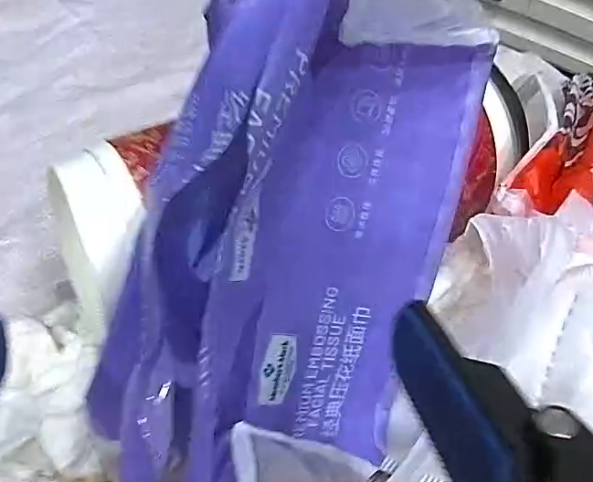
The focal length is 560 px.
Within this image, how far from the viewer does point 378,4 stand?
0.124 metres

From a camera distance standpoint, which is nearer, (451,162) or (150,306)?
(150,306)

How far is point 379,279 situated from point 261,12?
7.4cm

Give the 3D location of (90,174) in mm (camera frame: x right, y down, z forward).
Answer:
(-56, -18, 146)

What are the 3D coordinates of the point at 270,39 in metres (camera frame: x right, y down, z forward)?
(-0.004, -0.038, 0.101)

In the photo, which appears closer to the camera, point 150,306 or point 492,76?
point 150,306

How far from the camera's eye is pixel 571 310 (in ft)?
0.460

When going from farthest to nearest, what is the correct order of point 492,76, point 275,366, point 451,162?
point 492,76, point 451,162, point 275,366

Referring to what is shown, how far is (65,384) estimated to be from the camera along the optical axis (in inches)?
6.28

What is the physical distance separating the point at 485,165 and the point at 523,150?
2.4 centimetres

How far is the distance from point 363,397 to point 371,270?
33 mm

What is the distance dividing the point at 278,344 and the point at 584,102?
14.8 centimetres

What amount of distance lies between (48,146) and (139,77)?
7.9 cm

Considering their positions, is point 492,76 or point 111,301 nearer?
point 111,301

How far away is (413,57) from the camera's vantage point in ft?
0.469

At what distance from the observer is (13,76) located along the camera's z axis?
30.4 centimetres

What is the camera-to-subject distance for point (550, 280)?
0.143 metres

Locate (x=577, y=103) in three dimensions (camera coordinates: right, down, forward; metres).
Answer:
(0.108, -0.047, 0.189)

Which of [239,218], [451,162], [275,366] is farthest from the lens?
[451,162]

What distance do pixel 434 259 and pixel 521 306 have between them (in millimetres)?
27

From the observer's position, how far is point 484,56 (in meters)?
0.157

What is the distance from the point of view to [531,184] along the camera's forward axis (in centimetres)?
16.7

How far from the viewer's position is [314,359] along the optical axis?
0.137 metres
